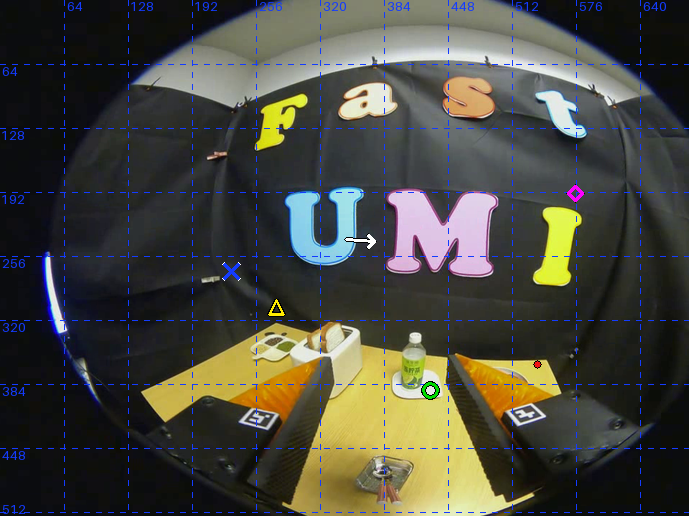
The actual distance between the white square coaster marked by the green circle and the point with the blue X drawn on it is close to 112.2 centimeters.
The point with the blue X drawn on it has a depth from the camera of 117.8 centimeters.
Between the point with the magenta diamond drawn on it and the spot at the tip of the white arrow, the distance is 77.9 centimeters.
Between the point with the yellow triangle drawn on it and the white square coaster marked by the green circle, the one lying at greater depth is the point with the yellow triangle drawn on it.
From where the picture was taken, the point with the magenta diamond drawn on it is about 48.5 centimeters away.
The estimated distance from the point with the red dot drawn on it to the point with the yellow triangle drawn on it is 115.1 centimeters.
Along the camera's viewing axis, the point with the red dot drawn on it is 49.9 centimeters out.
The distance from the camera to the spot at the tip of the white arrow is 82.2 centimeters.
